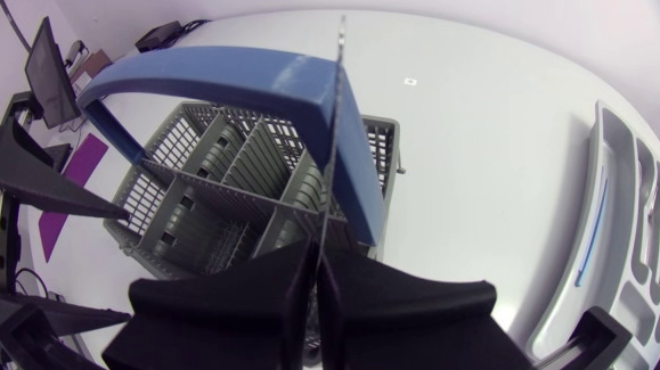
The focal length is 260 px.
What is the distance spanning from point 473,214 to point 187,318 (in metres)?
0.264

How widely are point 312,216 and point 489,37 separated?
524 mm

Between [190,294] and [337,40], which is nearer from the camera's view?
[190,294]

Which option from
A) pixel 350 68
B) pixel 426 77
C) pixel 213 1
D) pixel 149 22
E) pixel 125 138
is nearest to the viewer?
pixel 125 138

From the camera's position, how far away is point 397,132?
0.155 m

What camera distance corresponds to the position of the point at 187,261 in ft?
0.669

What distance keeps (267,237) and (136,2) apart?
1369mm

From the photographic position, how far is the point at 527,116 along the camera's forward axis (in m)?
0.281

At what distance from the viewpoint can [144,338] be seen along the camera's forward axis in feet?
0.094

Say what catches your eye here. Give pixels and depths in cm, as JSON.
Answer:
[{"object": "basket", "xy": [179, 189], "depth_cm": 18.6}]

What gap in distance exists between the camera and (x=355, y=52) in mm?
413

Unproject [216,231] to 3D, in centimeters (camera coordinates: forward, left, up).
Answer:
(23.4, 11.1, -4.7)

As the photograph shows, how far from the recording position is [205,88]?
57mm

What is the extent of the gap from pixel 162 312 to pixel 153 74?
6.7cm

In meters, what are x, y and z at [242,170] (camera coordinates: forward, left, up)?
(0.194, 0.068, 0.011)

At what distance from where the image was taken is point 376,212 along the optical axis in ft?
0.340

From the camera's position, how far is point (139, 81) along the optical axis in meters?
0.063

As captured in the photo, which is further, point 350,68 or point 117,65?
point 350,68
